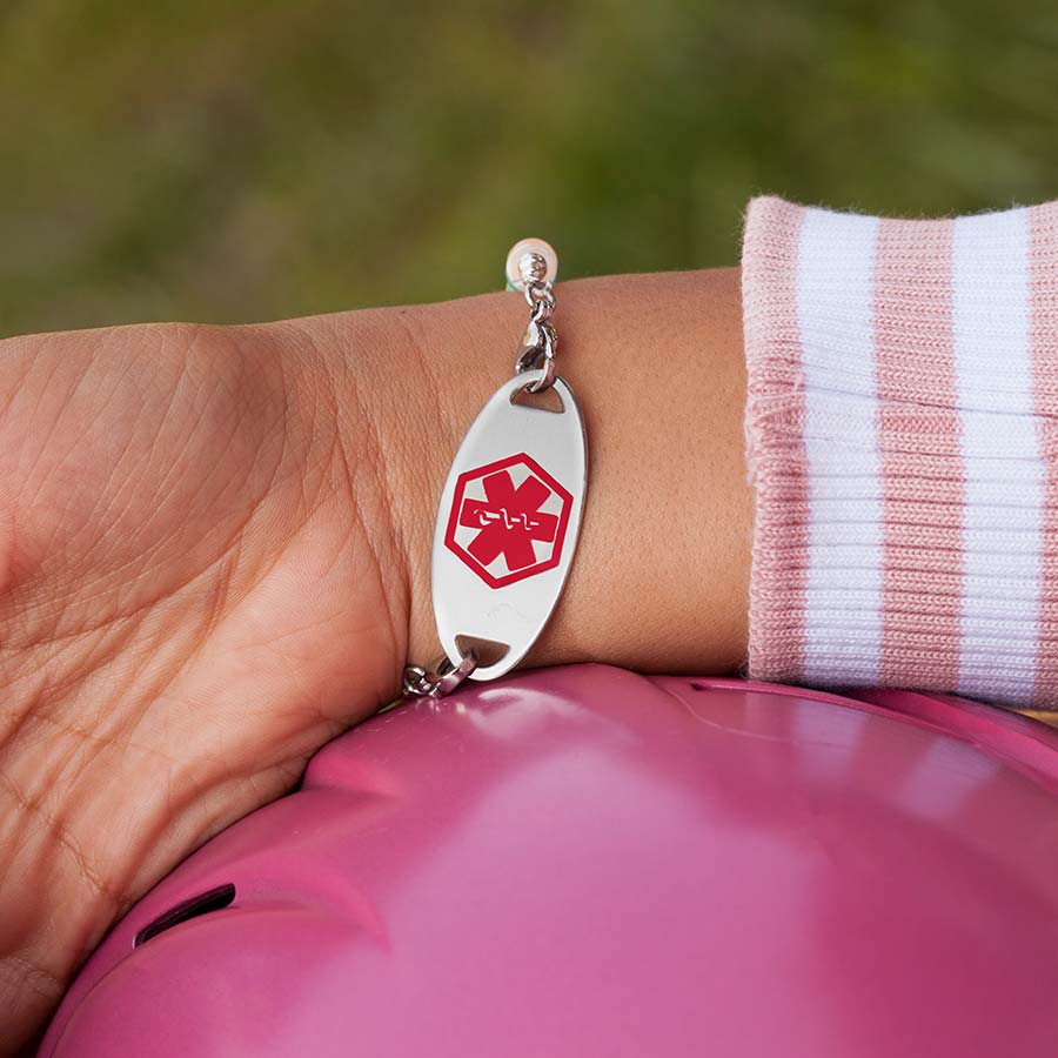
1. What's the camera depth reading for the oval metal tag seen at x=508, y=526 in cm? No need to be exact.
26
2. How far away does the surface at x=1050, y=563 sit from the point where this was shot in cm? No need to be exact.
25
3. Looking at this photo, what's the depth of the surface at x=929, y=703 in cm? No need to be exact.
25
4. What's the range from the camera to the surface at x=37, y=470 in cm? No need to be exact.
25
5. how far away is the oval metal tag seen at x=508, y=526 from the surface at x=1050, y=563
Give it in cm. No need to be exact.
7
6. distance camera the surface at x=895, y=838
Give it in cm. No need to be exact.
21
